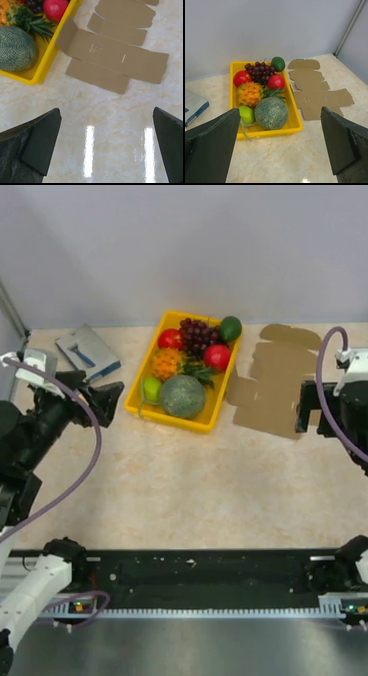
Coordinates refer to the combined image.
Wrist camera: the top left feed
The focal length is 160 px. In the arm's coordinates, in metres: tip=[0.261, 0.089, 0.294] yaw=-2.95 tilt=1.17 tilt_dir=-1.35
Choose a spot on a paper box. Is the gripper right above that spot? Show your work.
Paper box: at (119, 58)
Going straight down, the gripper lands at: (113, 127)
Gap right in the image ~ 0.017 m
Gap up in the image ~ 0.202 m
Image right, in the arm's axes = (cos(yaw), sin(yaw)) = (cos(-2.95), sin(-2.95)) = (-0.982, -0.190)
Image up, in the arm's axes = (-sin(yaw), cos(yaw)) = (0.190, -0.982)
Move = gap right * image right + gap up * image up = 0.017 * (-0.982, -0.190) + 0.202 * (0.190, -0.982) = (0.022, -0.202) m
New position = tip + move = (0.261, 0.089) + (0.022, -0.202) = (0.283, -0.113) m
Length of the move = sqrt(0.022**2 + (-0.202)**2) = 0.203 m
Lined up (within 0.02 m)? 0.203 >= 0.02, so no
